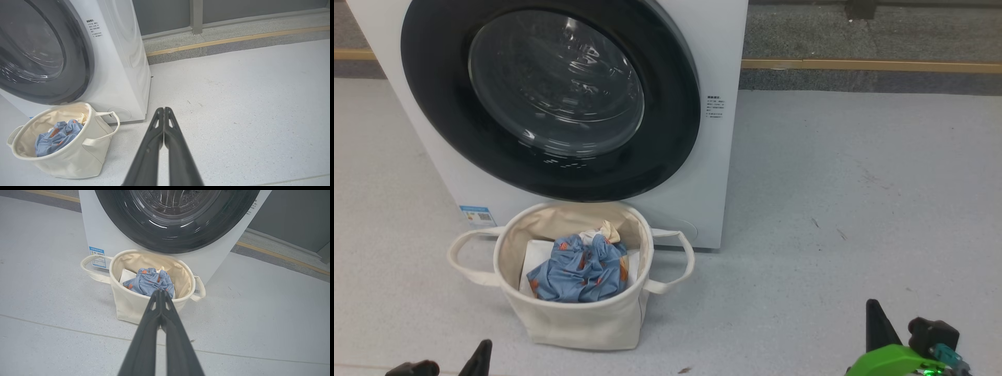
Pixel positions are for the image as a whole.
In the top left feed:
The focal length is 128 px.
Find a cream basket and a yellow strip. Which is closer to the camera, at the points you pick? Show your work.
Cream basket: at (71, 160), depth: about 39.5 cm
Yellow strip: at (232, 39), depth: about 101.9 cm
Depths: 39.5 < 101.9
Answer: cream basket
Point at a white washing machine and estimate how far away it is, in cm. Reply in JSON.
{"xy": [121, 77], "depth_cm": 47.7}
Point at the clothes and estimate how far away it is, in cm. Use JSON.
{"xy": [55, 138], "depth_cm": 42.8}
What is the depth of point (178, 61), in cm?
110.6
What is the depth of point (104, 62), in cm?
43.6
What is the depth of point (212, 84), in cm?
80.5
